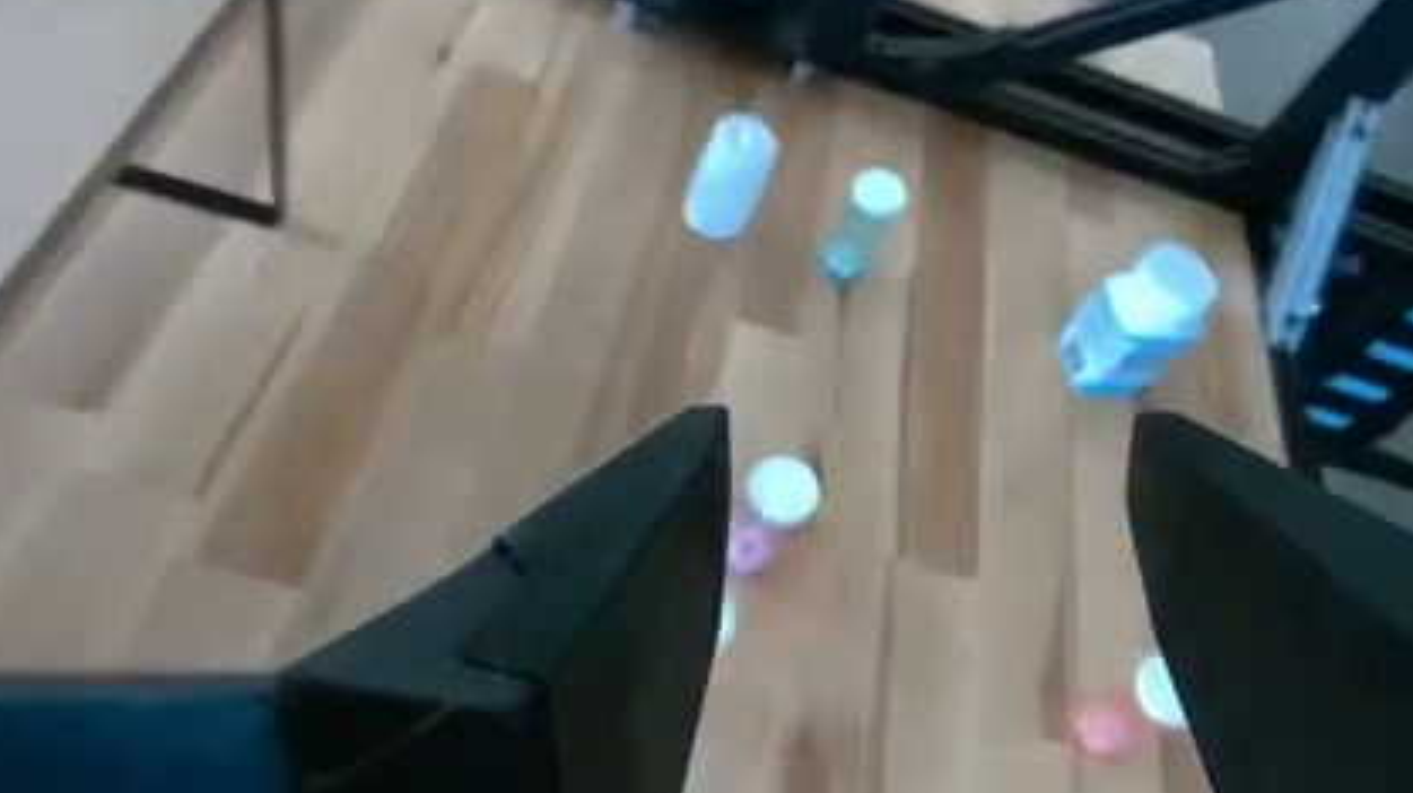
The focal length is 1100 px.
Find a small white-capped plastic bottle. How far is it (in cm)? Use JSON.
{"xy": [1133, 330], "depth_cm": 53.9}
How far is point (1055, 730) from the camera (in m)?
0.46
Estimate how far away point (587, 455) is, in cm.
46.1
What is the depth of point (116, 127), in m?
0.31
